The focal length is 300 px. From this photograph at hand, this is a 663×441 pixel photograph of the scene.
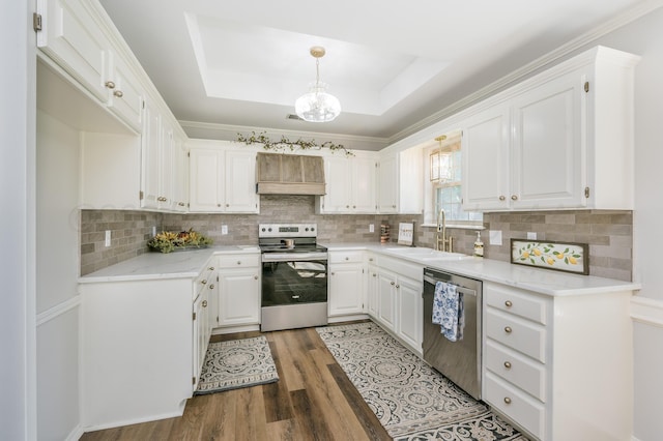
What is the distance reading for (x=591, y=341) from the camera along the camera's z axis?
1.71 m

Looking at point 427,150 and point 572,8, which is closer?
point 572,8

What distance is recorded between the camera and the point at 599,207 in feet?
5.69

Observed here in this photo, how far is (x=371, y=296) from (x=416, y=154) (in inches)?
72.6

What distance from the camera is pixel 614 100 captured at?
5.82 ft

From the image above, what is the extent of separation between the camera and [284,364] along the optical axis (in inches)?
106

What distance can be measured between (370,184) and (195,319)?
2893mm

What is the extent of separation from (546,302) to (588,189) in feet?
2.30

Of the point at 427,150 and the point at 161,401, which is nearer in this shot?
the point at 161,401

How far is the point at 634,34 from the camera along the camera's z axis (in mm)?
1834

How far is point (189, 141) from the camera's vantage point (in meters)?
3.61

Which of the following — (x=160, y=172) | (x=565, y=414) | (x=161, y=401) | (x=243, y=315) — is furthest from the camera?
(x=243, y=315)

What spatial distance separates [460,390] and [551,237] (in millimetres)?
1343

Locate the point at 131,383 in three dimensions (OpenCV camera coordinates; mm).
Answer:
(-1279, 1041, 1938)

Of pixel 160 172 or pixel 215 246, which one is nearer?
pixel 160 172

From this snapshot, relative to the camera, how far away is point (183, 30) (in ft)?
6.81

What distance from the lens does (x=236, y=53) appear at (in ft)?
9.16

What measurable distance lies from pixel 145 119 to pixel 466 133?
2528mm

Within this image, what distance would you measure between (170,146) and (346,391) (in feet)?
8.53

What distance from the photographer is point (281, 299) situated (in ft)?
11.5

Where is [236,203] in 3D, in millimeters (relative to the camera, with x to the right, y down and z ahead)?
(-1190, -215, 3814)

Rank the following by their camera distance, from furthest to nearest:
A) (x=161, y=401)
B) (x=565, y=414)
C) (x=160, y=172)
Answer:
1. (x=160, y=172)
2. (x=161, y=401)
3. (x=565, y=414)

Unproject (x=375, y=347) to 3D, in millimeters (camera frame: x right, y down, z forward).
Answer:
(443, 1278, 3059)
